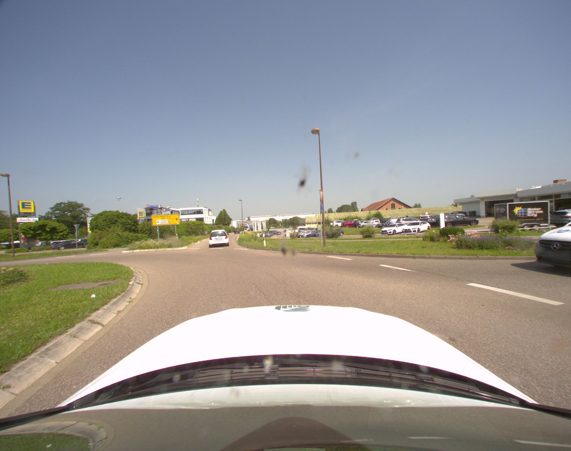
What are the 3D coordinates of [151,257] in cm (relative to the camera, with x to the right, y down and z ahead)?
(-890, 213, 1374)

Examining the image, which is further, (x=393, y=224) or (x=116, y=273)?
(x=393, y=224)

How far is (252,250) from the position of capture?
1465 centimetres

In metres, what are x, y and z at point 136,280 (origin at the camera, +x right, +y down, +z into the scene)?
(-4.69, 1.69, 6.56)

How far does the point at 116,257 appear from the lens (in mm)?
15564

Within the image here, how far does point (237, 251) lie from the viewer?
14888 millimetres

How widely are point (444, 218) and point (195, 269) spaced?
2948 centimetres

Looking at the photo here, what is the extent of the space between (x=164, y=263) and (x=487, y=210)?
60.0m

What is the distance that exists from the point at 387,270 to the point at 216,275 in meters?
5.62

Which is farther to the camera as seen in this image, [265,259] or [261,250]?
[261,250]

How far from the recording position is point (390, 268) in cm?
708

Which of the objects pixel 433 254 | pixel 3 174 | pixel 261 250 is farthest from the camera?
pixel 3 174

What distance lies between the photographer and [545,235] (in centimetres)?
613

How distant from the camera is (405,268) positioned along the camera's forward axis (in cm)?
707

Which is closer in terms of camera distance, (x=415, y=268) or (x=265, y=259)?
(x=415, y=268)

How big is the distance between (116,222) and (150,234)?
4.62m

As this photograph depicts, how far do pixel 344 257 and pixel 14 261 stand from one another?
1154 inches

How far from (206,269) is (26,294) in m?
4.54

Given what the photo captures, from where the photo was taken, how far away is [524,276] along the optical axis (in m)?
5.45

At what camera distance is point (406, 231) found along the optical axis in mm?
26786

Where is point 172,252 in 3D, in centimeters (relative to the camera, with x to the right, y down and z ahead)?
(-950, 222, 1734)

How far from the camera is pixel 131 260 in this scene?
12.9m

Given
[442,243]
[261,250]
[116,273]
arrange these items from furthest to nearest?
[261,250], [442,243], [116,273]
